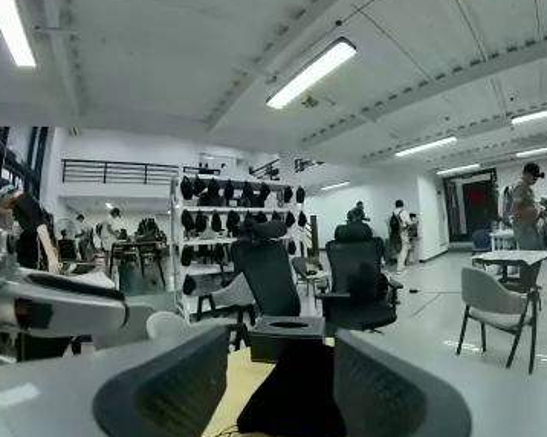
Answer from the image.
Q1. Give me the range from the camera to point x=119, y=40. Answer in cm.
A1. 159.1 centimeters

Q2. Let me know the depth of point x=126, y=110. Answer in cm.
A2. 287.4 centimeters

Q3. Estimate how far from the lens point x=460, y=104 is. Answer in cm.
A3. 271.2 centimeters

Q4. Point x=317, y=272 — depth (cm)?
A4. 337.7 centimeters

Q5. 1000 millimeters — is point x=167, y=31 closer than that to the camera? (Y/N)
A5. N

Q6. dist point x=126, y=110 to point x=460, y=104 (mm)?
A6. 5028 millimeters

